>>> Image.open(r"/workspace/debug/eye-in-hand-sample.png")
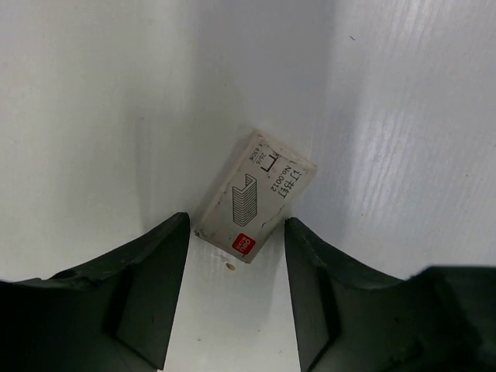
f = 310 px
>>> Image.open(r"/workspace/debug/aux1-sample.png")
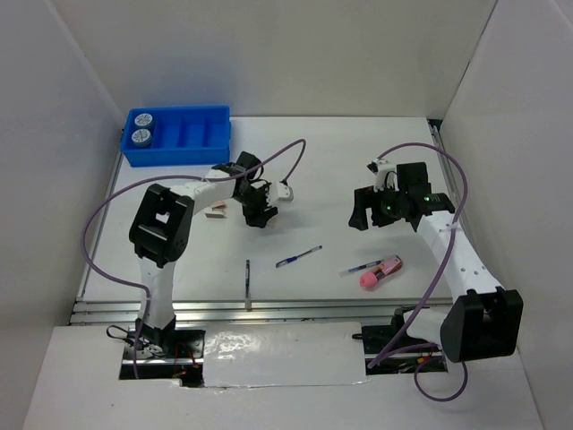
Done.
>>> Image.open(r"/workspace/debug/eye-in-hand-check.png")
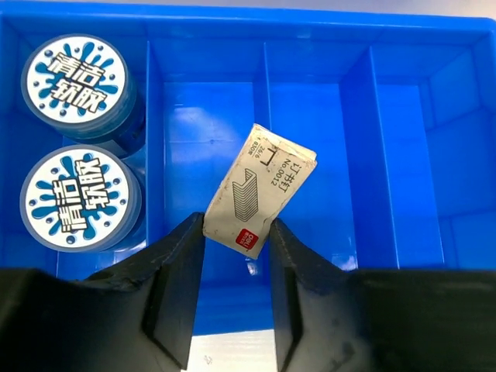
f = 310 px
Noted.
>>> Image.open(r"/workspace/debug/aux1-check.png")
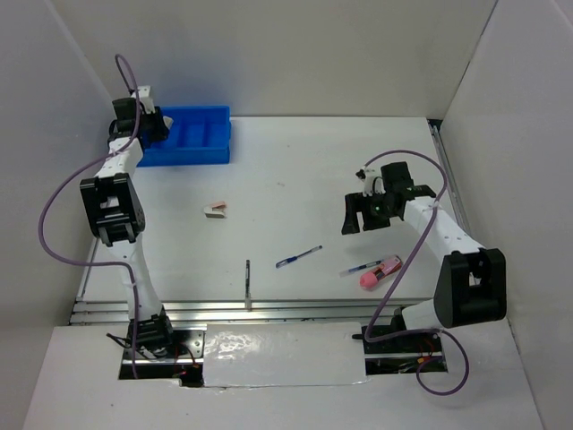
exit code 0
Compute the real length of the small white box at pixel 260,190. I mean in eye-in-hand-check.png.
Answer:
about 5.8 centimetres
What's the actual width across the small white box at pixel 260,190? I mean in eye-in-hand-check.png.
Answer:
about 2.9 centimetres
